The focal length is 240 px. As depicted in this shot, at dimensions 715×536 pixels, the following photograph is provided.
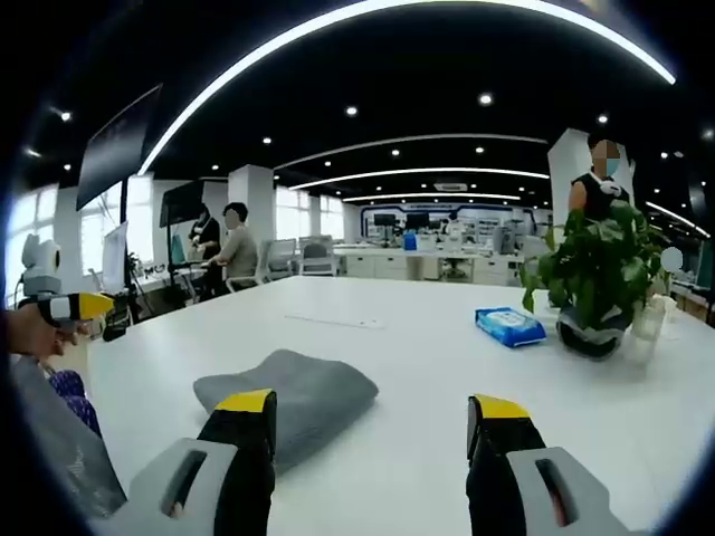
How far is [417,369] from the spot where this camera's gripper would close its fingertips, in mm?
263

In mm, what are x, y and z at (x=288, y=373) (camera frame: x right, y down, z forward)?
(-109, 118, 295)

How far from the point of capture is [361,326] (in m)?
0.56

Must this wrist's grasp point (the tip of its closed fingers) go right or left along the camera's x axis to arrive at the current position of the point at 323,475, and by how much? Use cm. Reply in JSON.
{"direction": "left", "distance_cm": 5.4}

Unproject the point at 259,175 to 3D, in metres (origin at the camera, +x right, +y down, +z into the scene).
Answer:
(-2.136, -2.176, 3.907)

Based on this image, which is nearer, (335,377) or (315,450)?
(315,450)

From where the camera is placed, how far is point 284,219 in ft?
17.73

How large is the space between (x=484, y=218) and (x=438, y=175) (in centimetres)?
156.5

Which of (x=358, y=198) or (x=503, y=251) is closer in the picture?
(x=503, y=251)

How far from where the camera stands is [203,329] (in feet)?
1.70

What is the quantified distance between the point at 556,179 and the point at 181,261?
4.98 metres

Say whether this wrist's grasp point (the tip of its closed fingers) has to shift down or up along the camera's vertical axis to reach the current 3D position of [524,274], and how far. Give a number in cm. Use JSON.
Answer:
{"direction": "up", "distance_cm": 8.7}

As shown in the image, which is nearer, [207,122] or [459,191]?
[207,122]

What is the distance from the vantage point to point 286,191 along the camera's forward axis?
5397mm

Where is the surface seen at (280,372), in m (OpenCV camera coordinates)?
(-0.123, 0.120, 0.300)

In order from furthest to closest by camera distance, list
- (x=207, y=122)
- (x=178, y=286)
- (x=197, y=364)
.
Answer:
1. (x=207, y=122)
2. (x=178, y=286)
3. (x=197, y=364)

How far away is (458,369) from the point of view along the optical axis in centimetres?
35.5

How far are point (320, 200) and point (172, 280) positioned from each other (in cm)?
484.3

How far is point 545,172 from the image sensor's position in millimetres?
3775

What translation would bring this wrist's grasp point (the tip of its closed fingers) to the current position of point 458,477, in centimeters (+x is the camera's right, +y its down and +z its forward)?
(7.2, 12.2, 2.7)

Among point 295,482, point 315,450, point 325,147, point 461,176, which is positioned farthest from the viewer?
point 461,176

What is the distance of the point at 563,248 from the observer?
0.36 meters

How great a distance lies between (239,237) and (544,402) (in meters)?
2.30

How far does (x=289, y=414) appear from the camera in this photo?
0.699 ft

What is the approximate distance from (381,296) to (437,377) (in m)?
0.53

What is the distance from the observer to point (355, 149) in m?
3.79

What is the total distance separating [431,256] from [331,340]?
8.659 ft
